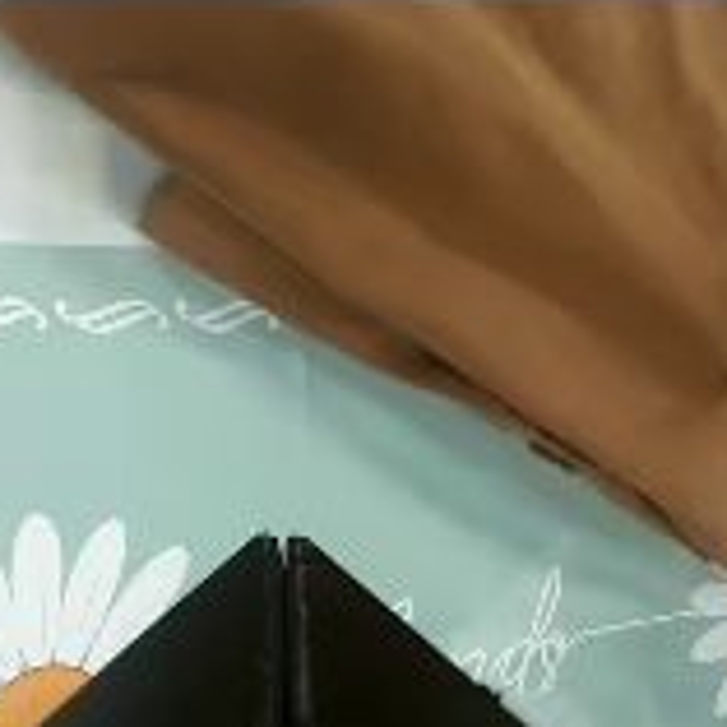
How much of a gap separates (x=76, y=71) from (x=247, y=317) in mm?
82

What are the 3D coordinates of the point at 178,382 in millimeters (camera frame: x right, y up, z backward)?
(-52, -5, -311)

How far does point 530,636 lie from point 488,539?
0.041m

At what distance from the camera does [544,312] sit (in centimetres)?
36.9

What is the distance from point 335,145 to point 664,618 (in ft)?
0.724

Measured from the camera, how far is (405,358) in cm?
34.6

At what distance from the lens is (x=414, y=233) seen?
0.346 meters

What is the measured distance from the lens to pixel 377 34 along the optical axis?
0.316 meters

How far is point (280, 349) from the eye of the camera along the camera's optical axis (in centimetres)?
32.8

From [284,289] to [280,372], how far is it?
0.025 m

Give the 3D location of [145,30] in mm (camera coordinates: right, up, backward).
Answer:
(-57, 88, -293)

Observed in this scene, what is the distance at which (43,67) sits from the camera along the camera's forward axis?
28.6 centimetres

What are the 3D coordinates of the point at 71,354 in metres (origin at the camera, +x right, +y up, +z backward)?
(-0.078, 0.003, -0.294)

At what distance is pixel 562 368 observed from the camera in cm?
37.1

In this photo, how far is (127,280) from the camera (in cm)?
30.2

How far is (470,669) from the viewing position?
0.371m

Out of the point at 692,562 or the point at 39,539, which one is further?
the point at 692,562

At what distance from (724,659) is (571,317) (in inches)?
6.46

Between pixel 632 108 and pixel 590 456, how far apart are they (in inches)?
4.60

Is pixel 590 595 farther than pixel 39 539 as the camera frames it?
Yes
